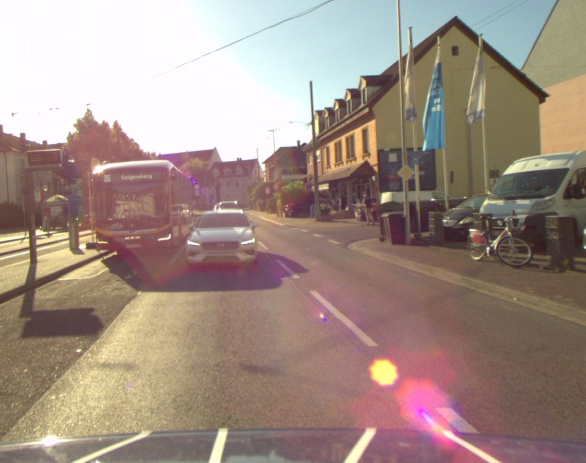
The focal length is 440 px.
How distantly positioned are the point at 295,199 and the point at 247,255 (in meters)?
32.3

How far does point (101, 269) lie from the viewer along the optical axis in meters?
11.8

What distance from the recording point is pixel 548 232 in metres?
9.29

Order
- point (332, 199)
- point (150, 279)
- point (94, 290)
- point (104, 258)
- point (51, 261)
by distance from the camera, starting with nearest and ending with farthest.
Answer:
point (94, 290)
point (150, 279)
point (51, 261)
point (104, 258)
point (332, 199)

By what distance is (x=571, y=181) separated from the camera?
11715 mm

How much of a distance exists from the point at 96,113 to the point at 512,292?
5687cm

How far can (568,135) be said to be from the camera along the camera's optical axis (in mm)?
39037

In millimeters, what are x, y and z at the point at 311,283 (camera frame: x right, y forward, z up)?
(274, 9409, -1082)

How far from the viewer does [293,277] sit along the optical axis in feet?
33.8

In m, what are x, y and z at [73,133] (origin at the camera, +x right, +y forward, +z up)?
(-29.32, 53.28, 12.96)

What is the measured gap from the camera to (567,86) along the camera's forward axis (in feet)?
127

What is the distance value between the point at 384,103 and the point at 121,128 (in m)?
47.9

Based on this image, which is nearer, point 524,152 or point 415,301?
point 415,301

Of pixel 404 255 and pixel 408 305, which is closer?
pixel 408 305

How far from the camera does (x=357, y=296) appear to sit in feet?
26.7

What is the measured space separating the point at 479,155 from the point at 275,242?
1912 cm

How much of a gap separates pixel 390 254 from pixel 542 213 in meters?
3.79

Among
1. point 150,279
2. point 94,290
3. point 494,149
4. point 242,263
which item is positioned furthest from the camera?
point 494,149

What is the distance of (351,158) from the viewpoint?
35.2 meters

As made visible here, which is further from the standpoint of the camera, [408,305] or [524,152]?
[524,152]

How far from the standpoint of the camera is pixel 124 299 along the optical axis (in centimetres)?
786

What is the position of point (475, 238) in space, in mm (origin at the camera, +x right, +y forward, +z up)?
(3988, 10787, -126)

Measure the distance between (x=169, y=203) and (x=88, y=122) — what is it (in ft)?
153
